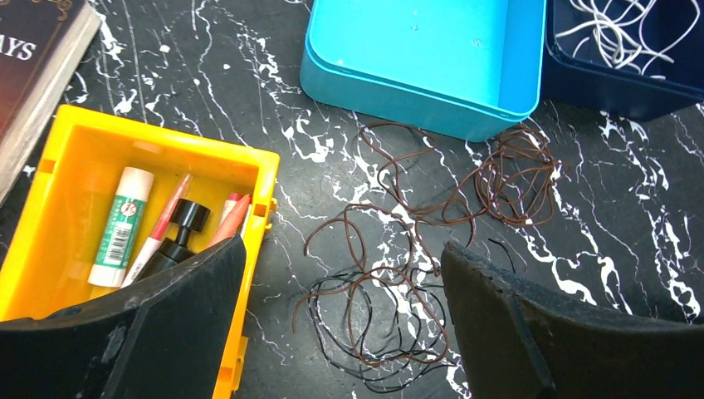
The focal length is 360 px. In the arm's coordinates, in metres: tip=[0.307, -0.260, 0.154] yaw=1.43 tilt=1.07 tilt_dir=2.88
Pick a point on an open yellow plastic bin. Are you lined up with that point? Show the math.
Open yellow plastic bin: at (166, 141)
Where the gripper would land, going straight down: (304, 256)
Error right in the picture ≈ -0.087 m
Error up in the picture ≈ 0.059 m
Picture right, in the arm's axes = (cos(yaw), sin(yaw)) = (cos(1.43), sin(1.43)) = (0.140, 0.990)
Picture up, in the arm's axes = (-sin(yaw), cos(yaw)) = (-0.990, 0.140)
Move = error right × picture right + error up × picture up = -0.087 × (0.140, 0.990) + 0.059 × (-0.990, 0.140) = (-0.071, -0.078) m
Target = tip + move = (0.307, -0.260) + (-0.071, -0.078) = (0.236, -0.338) m
Distance to move = √((-0.071)² + (-0.078)²) = 0.105 m
Lined up (within 0.02 m)? 0.105 ≥ 0.02, so no
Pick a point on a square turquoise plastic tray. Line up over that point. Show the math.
Square turquoise plastic tray: at (398, 91)
Where the gripper would land, going straight down: (304, 256)
Error right in the picture ≈ 0.060 m
Error up in the picture ≈ 0.120 m
Picture right, in the arm's axes = (cos(yaw), sin(yaw)) = (cos(1.43), sin(1.43)) = (0.140, 0.990)
Picture up, in the arm's axes = (-sin(yaw), cos(yaw)) = (-0.990, 0.140)
Move = error right × picture right + error up × picture up = 0.060 × (0.140, 0.990) + 0.120 × (-0.990, 0.140) = (-0.110, 0.076) m
Target = tip + move = (0.307, -0.260) + (-0.110, 0.076) = (0.197, -0.184) m
Distance to move = √((-0.110)² + 0.076²) = 0.134 m
Lined up already (within 0.02 m)? 0.134 ≥ 0.02, so no
